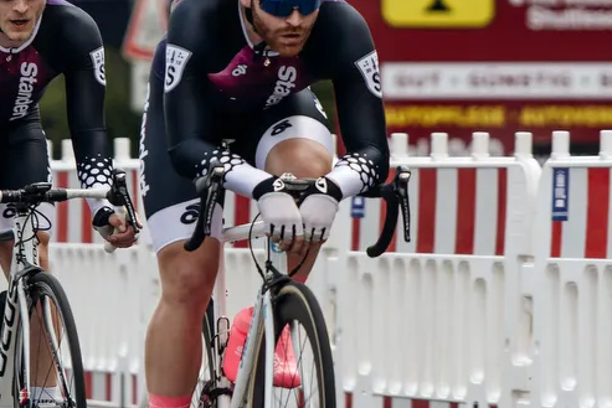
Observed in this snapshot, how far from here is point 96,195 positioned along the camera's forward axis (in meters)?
17.7

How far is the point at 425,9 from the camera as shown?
36632 millimetres

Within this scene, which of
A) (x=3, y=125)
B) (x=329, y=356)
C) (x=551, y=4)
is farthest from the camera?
(x=551, y=4)

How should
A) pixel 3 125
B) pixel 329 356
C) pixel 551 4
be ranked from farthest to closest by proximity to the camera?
pixel 551 4, pixel 3 125, pixel 329 356

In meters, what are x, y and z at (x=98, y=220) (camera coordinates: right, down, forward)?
(-0.66, 0.05, 17.59)

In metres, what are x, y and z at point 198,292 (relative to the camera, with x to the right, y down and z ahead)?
(-0.32, 0.26, 16.31)

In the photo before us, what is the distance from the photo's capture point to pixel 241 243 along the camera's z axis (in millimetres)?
24545

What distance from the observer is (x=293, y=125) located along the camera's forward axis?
53.7 feet

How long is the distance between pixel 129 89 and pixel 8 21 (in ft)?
168

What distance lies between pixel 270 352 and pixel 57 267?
1190cm

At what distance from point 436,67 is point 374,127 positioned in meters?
20.8

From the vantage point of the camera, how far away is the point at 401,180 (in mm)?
15479

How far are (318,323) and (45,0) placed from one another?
153 inches

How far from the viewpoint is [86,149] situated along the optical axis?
18.0 metres

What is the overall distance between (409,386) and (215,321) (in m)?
4.79

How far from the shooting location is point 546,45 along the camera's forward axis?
36.7m

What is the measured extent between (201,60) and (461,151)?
20.6 m

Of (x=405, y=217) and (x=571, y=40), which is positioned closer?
(x=405, y=217)

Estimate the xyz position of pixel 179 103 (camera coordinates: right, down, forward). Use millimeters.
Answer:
(-357, -283, 15685)

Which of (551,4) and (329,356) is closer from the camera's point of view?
(329,356)

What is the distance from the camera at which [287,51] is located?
15.7 m

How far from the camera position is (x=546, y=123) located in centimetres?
3661

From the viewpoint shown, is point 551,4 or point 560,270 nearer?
point 560,270
